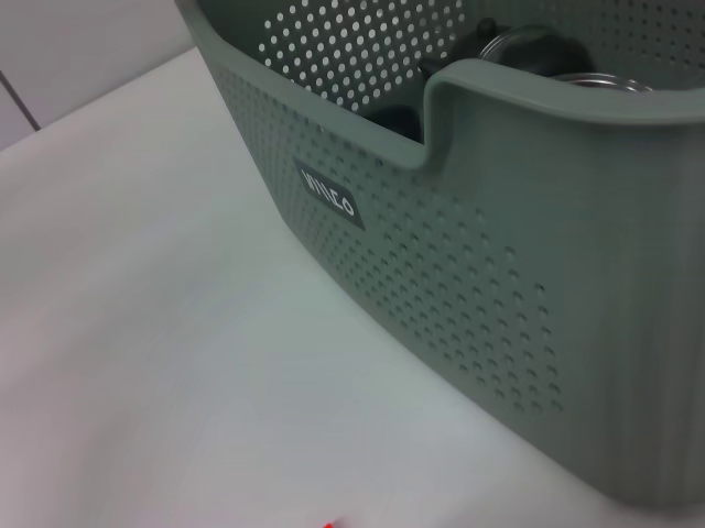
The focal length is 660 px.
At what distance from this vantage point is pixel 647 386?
0.644 feet

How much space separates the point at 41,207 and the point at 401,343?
407 mm

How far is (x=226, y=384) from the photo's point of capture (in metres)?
0.380

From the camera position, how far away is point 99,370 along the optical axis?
0.421 meters

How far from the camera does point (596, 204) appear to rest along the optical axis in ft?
0.518

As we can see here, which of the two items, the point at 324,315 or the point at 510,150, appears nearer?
the point at 510,150

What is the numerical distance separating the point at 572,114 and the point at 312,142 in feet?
0.530

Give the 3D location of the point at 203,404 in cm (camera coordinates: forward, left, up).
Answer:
(37.5, 8.7, -7.7)

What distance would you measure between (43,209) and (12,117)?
0.625 ft

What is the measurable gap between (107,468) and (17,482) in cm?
5.7

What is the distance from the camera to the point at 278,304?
0.416 meters

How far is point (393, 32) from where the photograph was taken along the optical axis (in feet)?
1.592

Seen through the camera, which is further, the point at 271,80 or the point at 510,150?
the point at 271,80

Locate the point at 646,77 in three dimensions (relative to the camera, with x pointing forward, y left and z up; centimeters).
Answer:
(43.8, -18.6, 12.3)

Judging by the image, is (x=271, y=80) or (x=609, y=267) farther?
(x=271, y=80)

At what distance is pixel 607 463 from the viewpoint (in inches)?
9.50

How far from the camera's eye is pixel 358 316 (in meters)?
0.388

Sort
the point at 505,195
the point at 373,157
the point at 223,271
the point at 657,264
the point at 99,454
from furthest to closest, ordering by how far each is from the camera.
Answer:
the point at 223,271
the point at 99,454
the point at 373,157
the point at 505,195
the point at 657,264

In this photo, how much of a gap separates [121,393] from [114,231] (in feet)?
0.582

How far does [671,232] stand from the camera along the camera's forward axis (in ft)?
0.501

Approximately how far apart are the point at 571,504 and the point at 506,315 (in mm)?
101

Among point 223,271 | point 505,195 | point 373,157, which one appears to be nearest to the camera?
point 505,195

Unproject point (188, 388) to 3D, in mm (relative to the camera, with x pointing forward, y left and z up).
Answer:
(387, 98, -70)
